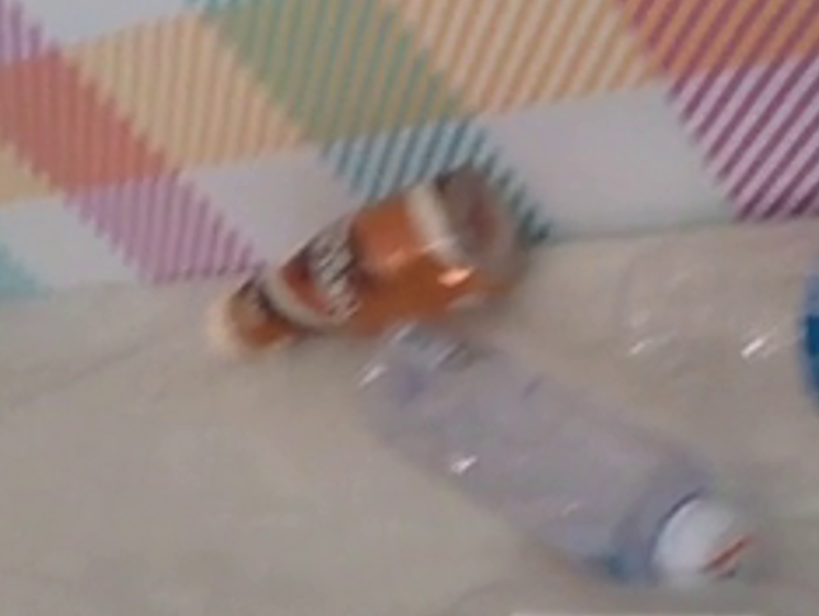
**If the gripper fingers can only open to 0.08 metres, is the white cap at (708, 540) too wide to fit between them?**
Nope

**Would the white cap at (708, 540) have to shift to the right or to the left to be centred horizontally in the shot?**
left

